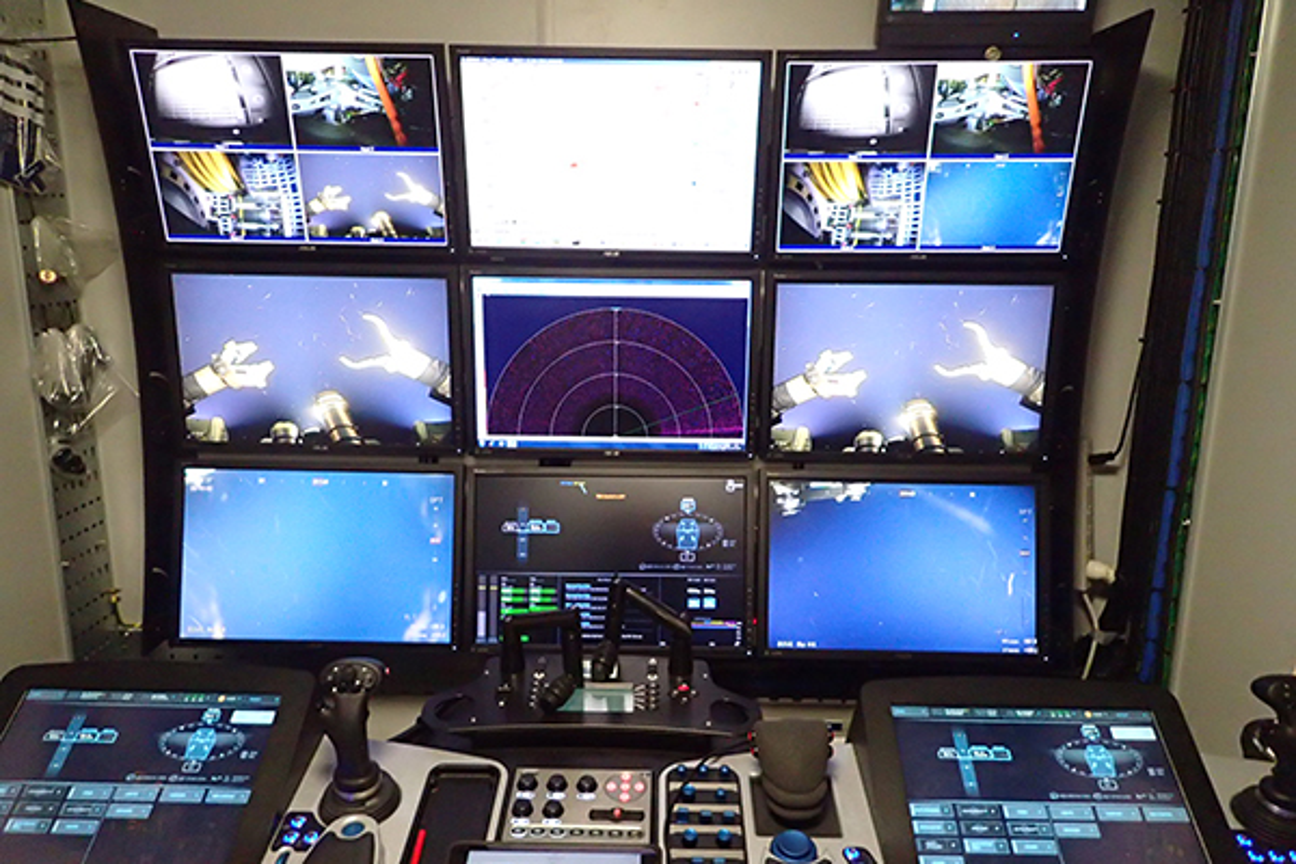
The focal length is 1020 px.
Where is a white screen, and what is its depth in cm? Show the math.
Location: (612, 152)
Edges: (465, 150), (754, 156)
Apparent size = √((754 − 465)² + (156 − 150)²) = 289 px
True size ≈ 47.9 cm
Distance = focal length × true size / apparent size = 1020 × 47.9 / 289 = 169.1 cm
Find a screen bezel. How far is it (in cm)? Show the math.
Location: (277, 247)
Edges: (126, 152), (454, 165)
Apparent size = √((454 − 126)² + (165 − 152)²) = 328 px
True size ≈ 56.5 cm
Distance = focal length × true size / apparent size = 1020 × 56.5 / 328 = 175.7 cm
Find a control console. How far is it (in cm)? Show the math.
Location: (579, 806)
Edges: (508, 808), (651, 806)
Apparent size = √((651 − 508)² + (808 − 806)²) = 143 px
True size ≈ 18.6 cm
Distance = focal length × true size / apparent size = 1020 × 18.6 / 143 = 132.7 cm
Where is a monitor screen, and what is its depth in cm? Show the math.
Location: (294, 145)
Edges: (145, 126), (443, 167)
Apparent size = √((443 − 145)² + (167 − 126)²) = 301 px
True size ≈ 49.9 cm
Distance = focal length × true size / apparent size = 1020 × 49.9 / 301 = 169.1 cm
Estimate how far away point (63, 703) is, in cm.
137.0
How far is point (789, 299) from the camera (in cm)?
175.8
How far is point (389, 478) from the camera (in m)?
1.804
